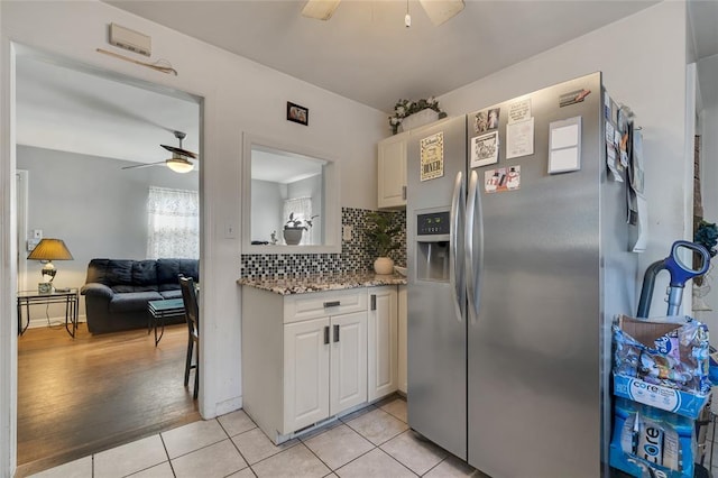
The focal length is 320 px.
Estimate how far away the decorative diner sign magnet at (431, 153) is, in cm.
173.8
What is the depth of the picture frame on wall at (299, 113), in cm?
250.8
